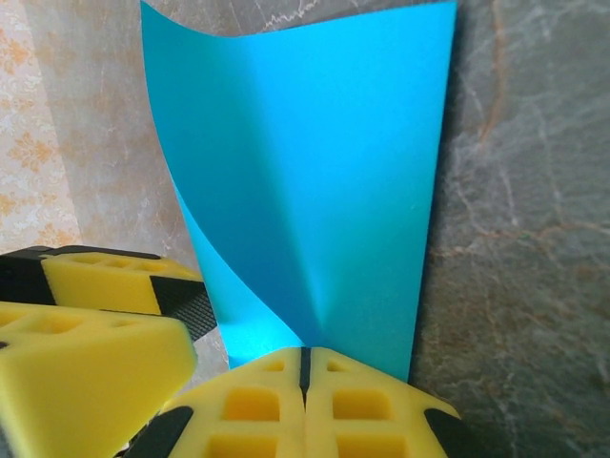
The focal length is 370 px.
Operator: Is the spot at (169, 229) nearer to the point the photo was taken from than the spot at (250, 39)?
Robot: no
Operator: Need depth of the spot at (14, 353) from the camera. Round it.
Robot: I'd say 7cm.
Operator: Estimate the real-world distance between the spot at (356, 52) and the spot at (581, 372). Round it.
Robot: That's roughly 6cm.
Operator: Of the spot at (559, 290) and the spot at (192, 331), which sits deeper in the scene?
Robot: Probably the spot at (192, 331).
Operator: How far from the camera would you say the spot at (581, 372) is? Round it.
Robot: The camera is 5cm from the spot at (581, 372).
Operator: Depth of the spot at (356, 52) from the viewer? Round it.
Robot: The camera is 6cm from the spot at (356, 52).
